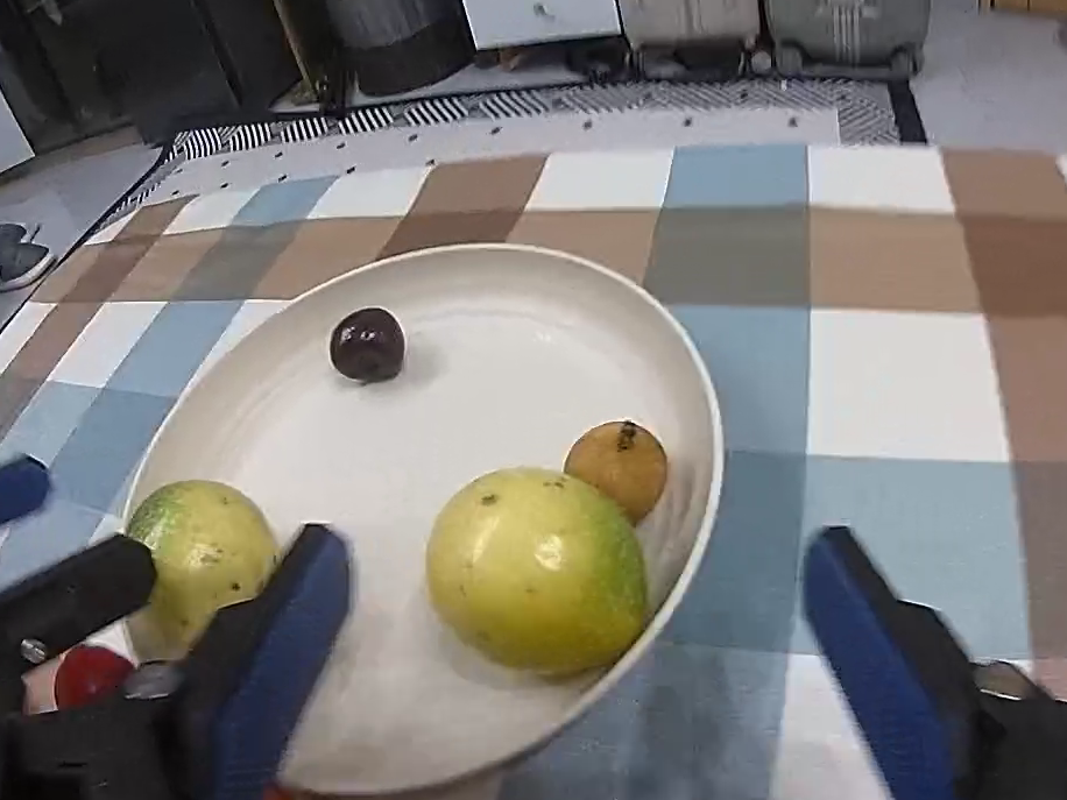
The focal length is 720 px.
Measure the straight-line distance from the yellow fruit at x=535, y=571 to the plate at x=695, y=388.
a) 13.4 cm
b) 23.1 cm
c) 7.8 cm

c) 7.8 cm

Let's figure out how wide the yellow fruit at x=535, y=571 is.
a) 1.3 cm
b) 5.3 cm
c) 0.7 cm
d) 2.6 cm

b) 5.3 cm

The plate at x=695, y=388 and the yellow fruit at x=535, y=571: which one is nearer to the camera?
a) the plate
b) the yellow fruit

b) the yellow fruit

Could you estimate how far the green fruit at x=202, y=561 is from the camera?
a) 7.5 cm
b) 16.0 cm

b) 16.0 cm

